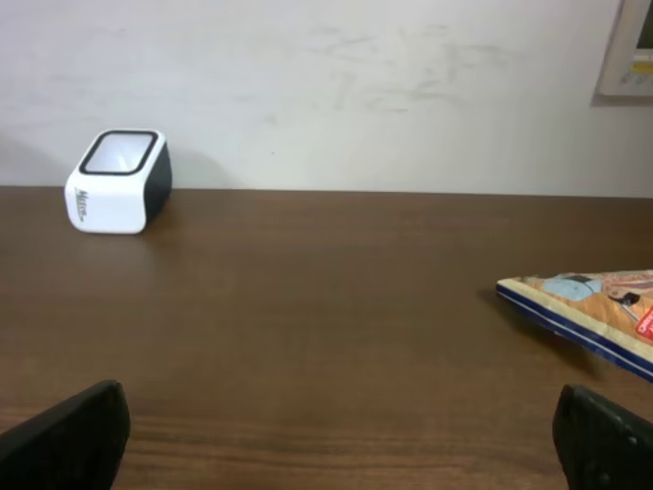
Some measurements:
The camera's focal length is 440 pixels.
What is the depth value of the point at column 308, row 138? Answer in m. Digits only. 0.598
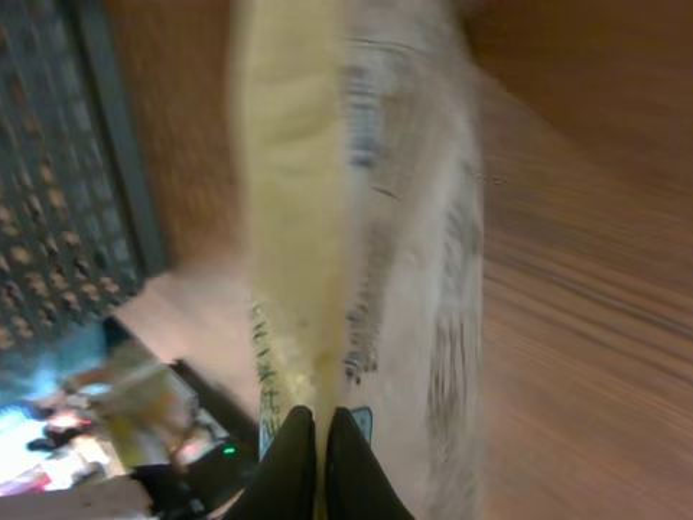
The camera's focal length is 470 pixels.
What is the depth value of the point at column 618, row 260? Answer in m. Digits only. 0.194
